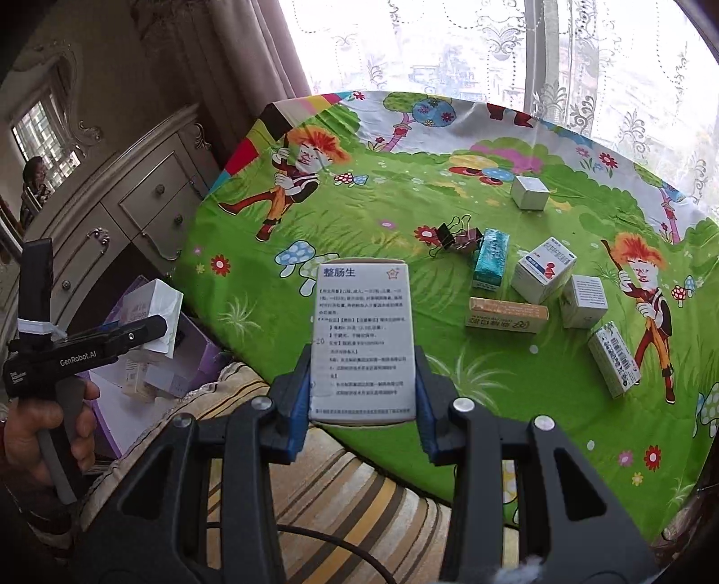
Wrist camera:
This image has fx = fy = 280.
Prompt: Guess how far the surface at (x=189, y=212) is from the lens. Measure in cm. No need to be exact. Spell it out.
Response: Sixty-seven centimetres

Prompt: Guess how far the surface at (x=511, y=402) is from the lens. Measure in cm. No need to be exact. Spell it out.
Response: Twenty centimetres

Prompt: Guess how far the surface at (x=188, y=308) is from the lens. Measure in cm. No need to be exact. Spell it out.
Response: Thirty-five centimetres

